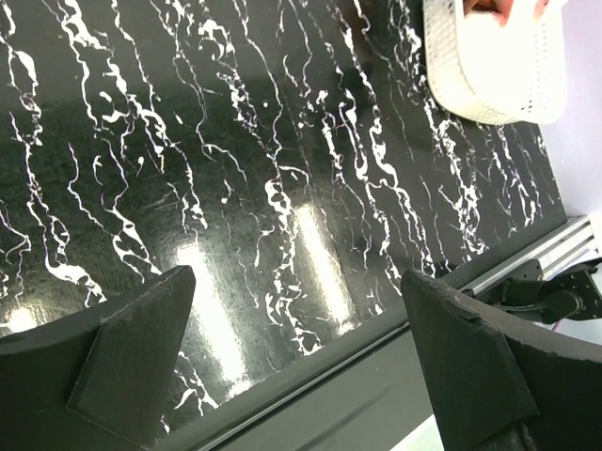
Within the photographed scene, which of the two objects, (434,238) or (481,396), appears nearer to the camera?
(481,396)

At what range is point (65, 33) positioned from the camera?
339 millimetres

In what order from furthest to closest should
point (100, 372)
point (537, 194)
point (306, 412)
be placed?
point (537, 194) → point (306, 412) → point (100, 372)

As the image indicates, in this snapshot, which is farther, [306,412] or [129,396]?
[306,412]

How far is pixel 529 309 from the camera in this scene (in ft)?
1.689

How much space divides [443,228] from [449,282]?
0.079m

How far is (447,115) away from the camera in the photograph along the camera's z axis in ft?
1.869

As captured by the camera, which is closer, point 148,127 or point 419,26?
point 148,127

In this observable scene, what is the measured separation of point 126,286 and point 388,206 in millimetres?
333

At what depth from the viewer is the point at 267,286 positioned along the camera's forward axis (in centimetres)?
40.5

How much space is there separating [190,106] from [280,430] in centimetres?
36.0

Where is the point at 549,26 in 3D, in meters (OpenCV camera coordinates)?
(0.402, -0.329, 0.590)

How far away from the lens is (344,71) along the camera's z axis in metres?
0.485

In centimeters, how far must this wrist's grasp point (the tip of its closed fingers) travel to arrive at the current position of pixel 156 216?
25.5

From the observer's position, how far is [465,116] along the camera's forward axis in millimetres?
567

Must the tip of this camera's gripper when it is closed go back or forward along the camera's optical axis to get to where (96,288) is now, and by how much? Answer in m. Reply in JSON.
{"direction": "forward", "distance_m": 0.180}

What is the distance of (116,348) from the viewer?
88 mm

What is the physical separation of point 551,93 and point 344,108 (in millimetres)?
360

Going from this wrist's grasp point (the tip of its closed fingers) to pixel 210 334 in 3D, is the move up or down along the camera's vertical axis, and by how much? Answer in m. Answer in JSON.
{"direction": "down", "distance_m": 0.088}

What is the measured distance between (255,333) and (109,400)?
0.315 metres

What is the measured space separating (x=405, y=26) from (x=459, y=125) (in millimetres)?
172

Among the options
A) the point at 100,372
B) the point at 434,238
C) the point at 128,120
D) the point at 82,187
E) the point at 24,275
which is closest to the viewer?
the point at 100,372

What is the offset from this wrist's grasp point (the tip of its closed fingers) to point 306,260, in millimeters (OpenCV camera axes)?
(6, 18, 281)

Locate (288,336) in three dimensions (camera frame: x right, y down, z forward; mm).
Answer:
(-16, 121, 411)

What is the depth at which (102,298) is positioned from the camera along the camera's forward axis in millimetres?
330

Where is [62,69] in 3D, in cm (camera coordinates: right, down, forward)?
(-22.1, -14.7, 33.4)

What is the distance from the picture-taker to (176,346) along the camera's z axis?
0.129 m
